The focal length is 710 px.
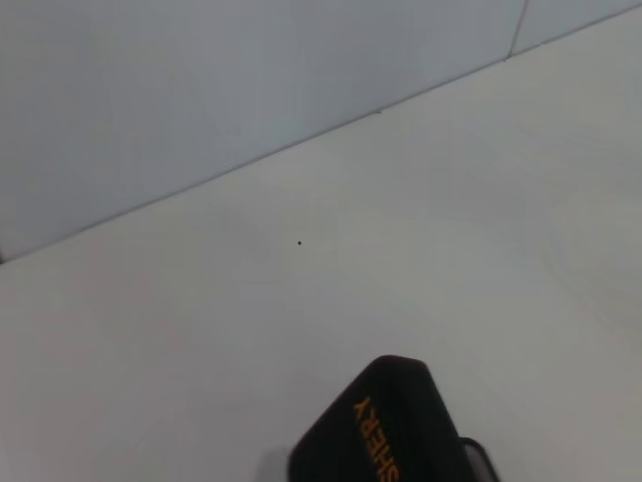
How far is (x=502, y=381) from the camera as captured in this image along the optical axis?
41.8cm

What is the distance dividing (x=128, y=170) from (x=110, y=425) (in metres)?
0.17

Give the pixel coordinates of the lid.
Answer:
(392,467)

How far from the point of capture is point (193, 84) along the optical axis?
452mm

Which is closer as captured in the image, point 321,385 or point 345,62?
point 321,385

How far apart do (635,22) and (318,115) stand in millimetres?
391

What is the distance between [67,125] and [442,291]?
0.25m

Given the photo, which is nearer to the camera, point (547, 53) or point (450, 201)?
point (450, 201)

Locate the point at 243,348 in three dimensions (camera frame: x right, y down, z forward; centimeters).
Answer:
(-4.7, 6.5, 43.1)

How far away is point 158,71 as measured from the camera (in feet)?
1.41

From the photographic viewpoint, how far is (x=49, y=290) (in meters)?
0.45

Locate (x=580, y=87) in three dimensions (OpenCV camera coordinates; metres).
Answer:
(0.226, -0.134, 0.634)

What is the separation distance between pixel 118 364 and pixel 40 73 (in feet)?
0.56

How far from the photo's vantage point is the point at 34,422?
389 millimetres

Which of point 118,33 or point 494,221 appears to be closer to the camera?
point 118,33

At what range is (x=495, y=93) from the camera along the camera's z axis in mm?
622

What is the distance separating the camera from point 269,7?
44.9 centimetres

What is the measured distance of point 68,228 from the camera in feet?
1.55
